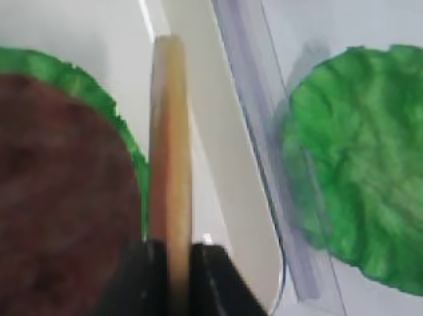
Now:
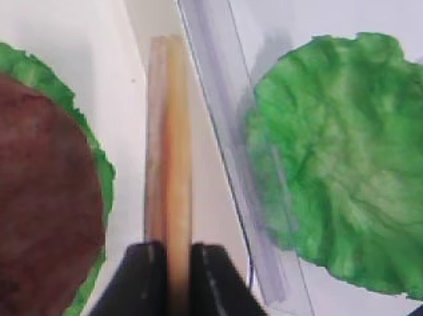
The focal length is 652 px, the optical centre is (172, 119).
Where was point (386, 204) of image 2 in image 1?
[418, 210]
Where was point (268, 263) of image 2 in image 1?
[302, 262]
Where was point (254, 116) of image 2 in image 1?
[289, 122]
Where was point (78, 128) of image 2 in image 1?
[118, 134]
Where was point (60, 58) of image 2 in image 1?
[104, 66]
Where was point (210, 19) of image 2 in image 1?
[247, 29]
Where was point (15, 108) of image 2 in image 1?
[60, 116]
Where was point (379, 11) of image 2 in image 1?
[418, 18]
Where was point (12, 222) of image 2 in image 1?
[57, 220]
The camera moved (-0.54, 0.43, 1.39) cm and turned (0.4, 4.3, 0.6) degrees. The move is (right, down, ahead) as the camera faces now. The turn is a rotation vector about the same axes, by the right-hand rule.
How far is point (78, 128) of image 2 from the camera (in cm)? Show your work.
In image 1: (118, 134)
Lens distortion: small
With the camera's turn undone = (118, 134) rotated by (-0.4, -4.3, -0.6) degrees = (69, 140)
Disparity in y = 140 − 128 = 12 px
Pixels from centre = 140 − 119 = 21 px
Depth = (focal length × move down − pixels from centre × move ahead) ÷ disparity = (652 × 0.43 − 21 × 1.39) ÷ 12 = (280.36 − 29.19) ÷ 12 = 251.17 ÷ 12 = 20.9 cm
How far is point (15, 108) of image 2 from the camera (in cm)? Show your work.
In image 1: (60, 116)
Lens distortion: small
With the camera's turn undone = (60, 116) rotated by (-0.4, -4.3, -0.6) degrees = (9, 122)
Disparity in y = 122 − 108 = 14 px
Pixels from centre = 122 − 119 = 3 px
Depth = (focal length × move down − pixels from centre × move ahead) ÷ disparity = (652 × 0.43 − 3 × 1.39) ÷ 14 = (280.36 − 4.17) ÷ 14 = 276.19 ÷ 14 = 19.7 cm
